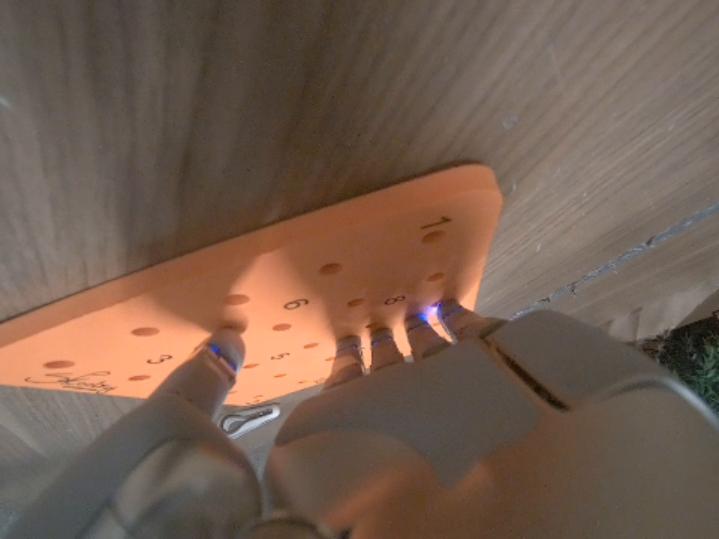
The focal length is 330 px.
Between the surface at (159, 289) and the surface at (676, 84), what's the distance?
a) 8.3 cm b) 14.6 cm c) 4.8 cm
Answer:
b
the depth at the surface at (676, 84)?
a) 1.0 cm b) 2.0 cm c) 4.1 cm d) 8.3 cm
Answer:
d
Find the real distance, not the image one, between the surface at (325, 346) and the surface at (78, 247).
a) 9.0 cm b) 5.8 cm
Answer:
a
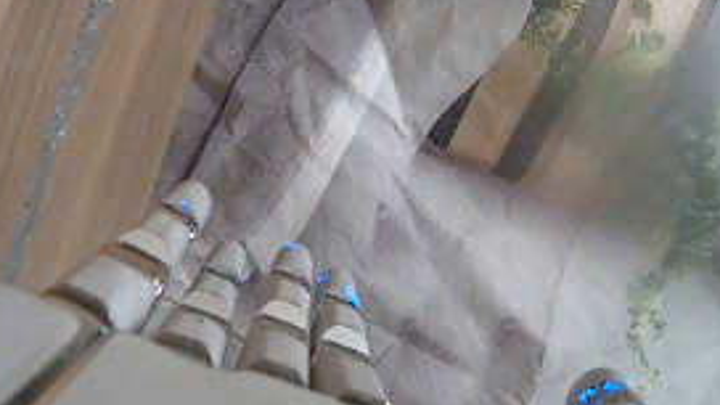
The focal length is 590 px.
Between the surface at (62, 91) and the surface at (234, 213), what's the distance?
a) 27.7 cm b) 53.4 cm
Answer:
a
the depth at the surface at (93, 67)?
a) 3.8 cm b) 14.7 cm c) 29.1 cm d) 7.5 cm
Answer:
c
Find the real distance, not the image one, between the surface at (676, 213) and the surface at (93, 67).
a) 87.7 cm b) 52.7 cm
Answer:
b
